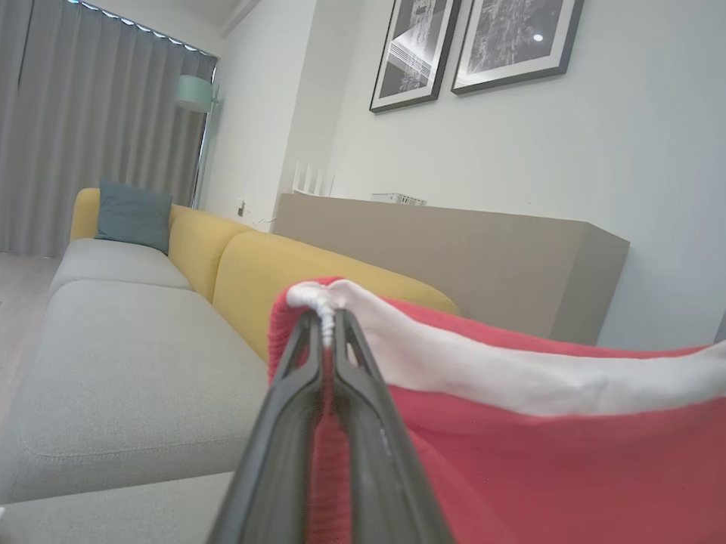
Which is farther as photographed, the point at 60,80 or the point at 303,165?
the point at 60,80

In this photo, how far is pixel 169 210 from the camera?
103.59 inches

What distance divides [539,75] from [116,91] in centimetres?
340.6

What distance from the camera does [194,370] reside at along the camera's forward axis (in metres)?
0.81

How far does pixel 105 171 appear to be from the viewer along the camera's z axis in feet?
10.09

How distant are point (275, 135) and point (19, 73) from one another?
2.39 metres

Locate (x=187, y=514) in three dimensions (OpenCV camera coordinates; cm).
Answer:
(-21.2, 29.6, 41.0)

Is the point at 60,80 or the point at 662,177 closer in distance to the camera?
the point at 662,177

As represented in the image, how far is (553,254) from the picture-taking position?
846mm

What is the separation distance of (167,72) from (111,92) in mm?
541

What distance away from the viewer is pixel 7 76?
2.55 metres

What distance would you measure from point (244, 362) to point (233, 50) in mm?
3160

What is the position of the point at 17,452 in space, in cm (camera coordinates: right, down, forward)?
(-52.5, 27.6, 48.2)

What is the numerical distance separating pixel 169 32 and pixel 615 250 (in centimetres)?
388.1

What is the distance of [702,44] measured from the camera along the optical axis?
0.92 meters

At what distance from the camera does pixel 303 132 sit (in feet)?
6.63

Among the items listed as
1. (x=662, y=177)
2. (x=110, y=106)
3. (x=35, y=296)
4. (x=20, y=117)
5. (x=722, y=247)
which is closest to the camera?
(x=722, y=247)

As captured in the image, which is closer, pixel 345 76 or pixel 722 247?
pixel 722 247

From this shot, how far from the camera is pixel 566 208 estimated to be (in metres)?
1.11

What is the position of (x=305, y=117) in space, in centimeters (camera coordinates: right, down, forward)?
(-31.6, -84.2, 201.6)

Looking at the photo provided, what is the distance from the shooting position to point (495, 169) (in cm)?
131.0

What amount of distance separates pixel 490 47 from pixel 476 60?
6.1 cm

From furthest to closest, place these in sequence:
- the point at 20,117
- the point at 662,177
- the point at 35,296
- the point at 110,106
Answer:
the point at 110,106 → the point at 20,117 → the point at 35,296 → the point at 662,177
